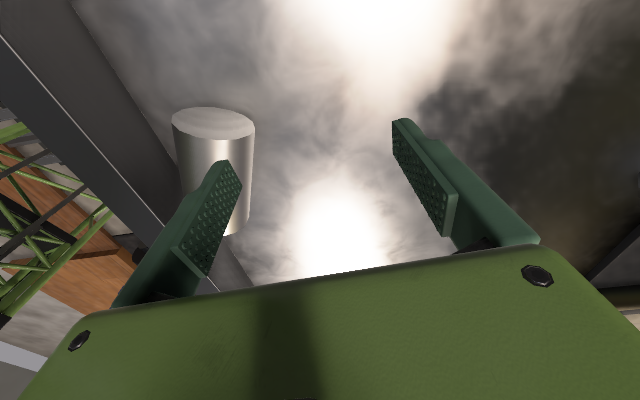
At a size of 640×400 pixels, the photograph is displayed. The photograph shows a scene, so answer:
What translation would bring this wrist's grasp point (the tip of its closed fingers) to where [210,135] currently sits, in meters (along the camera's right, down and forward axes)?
(-0.085, -0.026, 0.045)

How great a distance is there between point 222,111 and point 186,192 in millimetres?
89

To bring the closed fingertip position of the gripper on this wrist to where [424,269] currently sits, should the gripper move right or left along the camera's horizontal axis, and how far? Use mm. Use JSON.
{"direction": "right", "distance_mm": 27}

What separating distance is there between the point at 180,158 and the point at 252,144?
0.06m

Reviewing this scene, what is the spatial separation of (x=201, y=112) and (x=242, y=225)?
5.08 inches

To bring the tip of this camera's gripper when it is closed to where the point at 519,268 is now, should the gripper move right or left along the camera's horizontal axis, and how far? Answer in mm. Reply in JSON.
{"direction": "right", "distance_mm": 42}

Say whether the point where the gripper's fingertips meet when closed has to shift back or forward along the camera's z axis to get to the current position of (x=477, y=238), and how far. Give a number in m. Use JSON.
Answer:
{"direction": "back", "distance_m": 0.074}

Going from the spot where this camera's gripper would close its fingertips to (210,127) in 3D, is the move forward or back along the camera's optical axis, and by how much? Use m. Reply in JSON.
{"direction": "forward", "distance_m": 0.056}

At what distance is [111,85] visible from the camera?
0.674 ft

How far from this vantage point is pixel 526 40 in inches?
8.03

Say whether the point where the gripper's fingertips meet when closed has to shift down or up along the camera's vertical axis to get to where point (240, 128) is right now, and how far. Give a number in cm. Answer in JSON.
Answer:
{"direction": "up", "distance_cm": 3.9}

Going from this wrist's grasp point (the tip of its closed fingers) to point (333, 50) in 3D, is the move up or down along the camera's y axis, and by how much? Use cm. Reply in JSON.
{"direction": "up", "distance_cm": 10.7}

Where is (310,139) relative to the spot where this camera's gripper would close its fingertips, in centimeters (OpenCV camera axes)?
(-0.5, -4.1, 11.6)

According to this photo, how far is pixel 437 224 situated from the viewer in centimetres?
9.1

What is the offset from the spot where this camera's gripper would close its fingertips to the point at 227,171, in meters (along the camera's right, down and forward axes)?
(-0.050, 0.010, -0.005)

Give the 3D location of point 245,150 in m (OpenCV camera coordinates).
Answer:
(-0.069, -0.046, 0.211)

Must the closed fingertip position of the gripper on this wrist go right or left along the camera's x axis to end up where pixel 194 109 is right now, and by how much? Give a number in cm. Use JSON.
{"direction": "left", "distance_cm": 11.4}

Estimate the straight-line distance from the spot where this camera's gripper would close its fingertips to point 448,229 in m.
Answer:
0.09

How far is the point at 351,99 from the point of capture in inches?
9.16

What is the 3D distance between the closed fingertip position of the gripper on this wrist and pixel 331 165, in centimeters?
14.0
